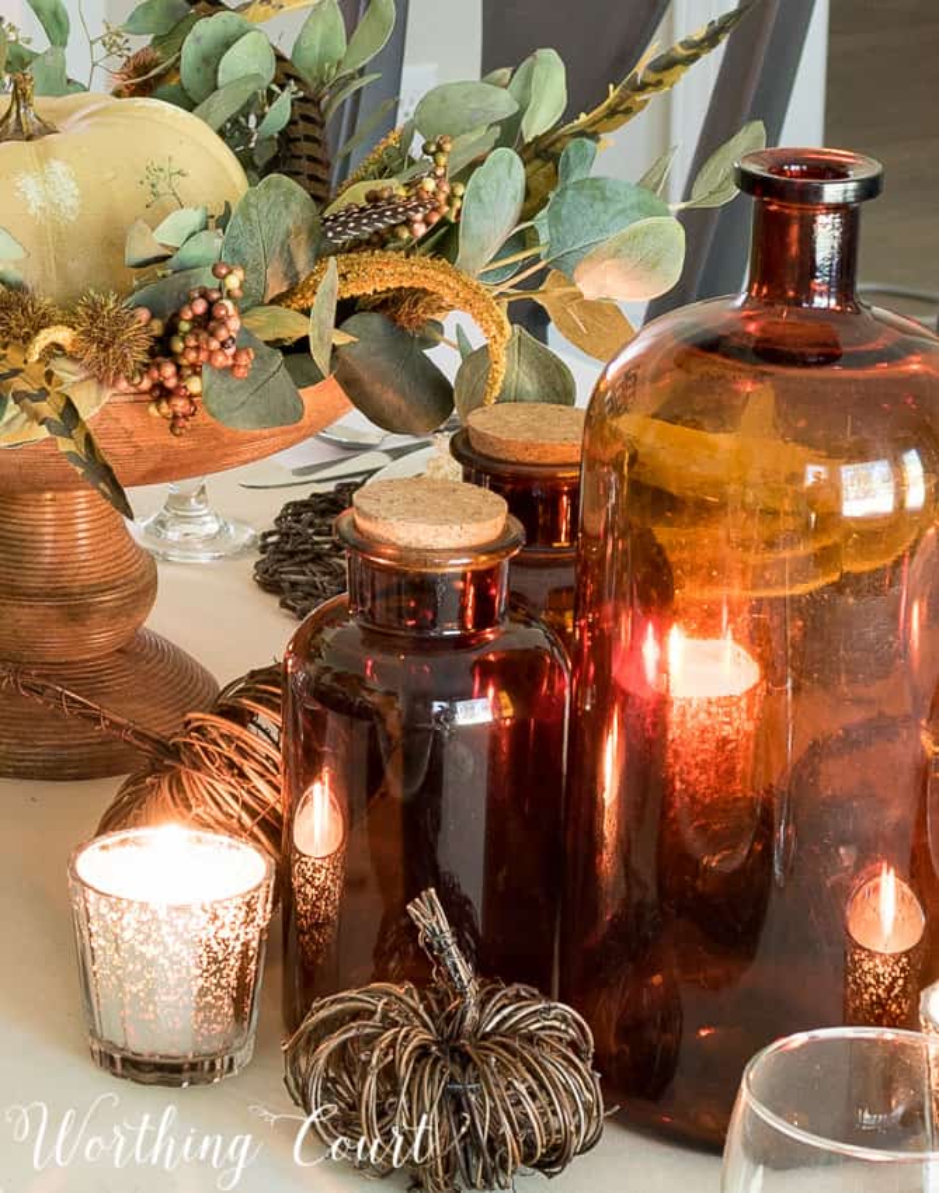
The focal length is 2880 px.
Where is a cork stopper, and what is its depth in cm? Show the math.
Location: (428, 514)
Edges: (353, 508), (505, 517)
Span in the image = sqrt((505 - 353)**2 + (517 - 508)**2) = 152 px
Actual span ~ 4.6 cm
Depth = focal length * actual span / span in the image = 2880 * 4.6 / 152 = 87.2 cm
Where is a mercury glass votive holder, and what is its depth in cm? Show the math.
Location: (170, 952)
Edges: (167, 825), (176, 1084)
Span in the image = sqrt((176 - 167)**2 + (1084 - 825)**2) = 259 px
Actual span ~ 8.1 cm
Depth = focal length * actual span / span in the image = 2880 * 8.1 / 259 = 90.1 cm
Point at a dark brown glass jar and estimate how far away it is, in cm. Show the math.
Location: (423, 750)
Edges: (410, 977), (435, 484)
Span in the image = sqrt((435 - 410)**2 + (977 - 484)**2) = 494 px
Actual span ~ 15.0 cm
Depth = focal length * actual span / span in the image = 2880 * 15.0 / 494 = 87.4 cm
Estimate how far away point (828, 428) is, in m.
0.806
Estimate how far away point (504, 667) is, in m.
0.870
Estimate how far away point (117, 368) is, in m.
0.929
